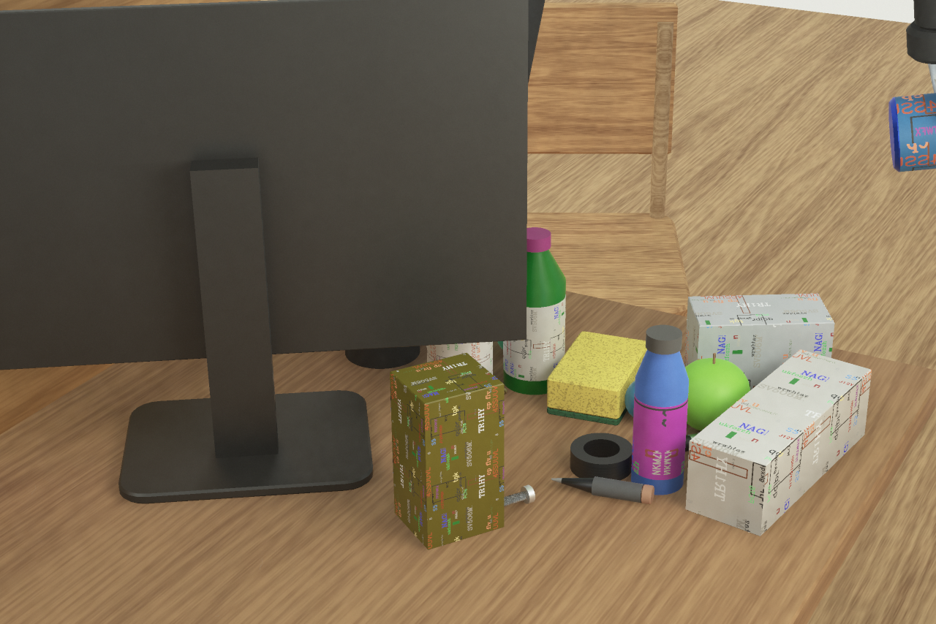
From this vantage point, how far off is the bottle at [542, 321] in centimeters? 151 cm
How far off is the spot at pixel [97, 156] from the bottle at [542, 321] in centimeters? 44 cm
I want the one farther from the camera, the spot at pixel [536, 370] or the box at [776, 441]. The spot at pixel [536, 370]
distance camera the monitor at [259, 212]
Report lengths in centimeters. 132 cm
Based on this photo, what's the distance between the box at [776, 441] and the monitor at [259, 212] in centimeters? 47 cm
Give me the range from the camera to the spot at pixel [621, 394]. Report lengths in centimeters. 147 cm
Depth estimate for the spot at pixel [812, 571], please. Report lengths in centimeters. 127 cm
I need the actual distance from the spot at pixel [304, 420] to the spot at pixel [731, 443], not the on-screen one. Report lengths in centimeters. 40 cm
